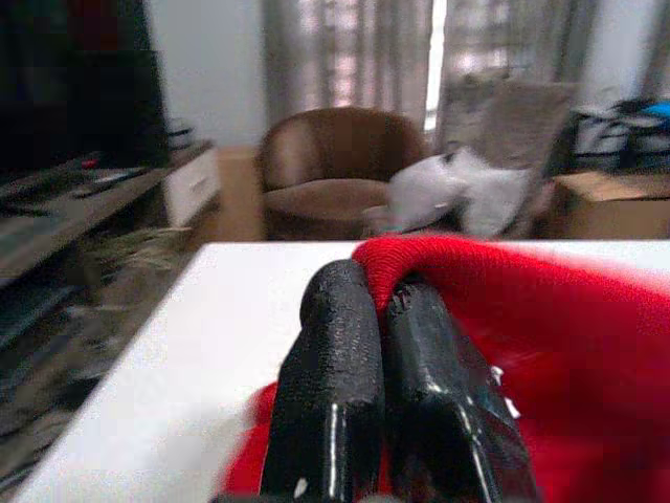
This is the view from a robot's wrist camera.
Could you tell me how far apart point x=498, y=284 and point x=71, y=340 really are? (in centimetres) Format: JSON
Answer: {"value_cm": 102.5}
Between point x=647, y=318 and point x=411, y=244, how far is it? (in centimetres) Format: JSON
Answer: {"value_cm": 5.1}
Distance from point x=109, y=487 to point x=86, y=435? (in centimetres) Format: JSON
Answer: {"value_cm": 6.1}
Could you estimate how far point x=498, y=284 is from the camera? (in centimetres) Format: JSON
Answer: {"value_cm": 8.7}
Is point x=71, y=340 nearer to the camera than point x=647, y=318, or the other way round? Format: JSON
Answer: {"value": "point x=647, y=318"}
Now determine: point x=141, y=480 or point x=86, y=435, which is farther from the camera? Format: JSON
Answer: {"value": "point x=86, y=435"}
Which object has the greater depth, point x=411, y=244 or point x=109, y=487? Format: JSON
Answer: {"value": "point x=109, y=487"}
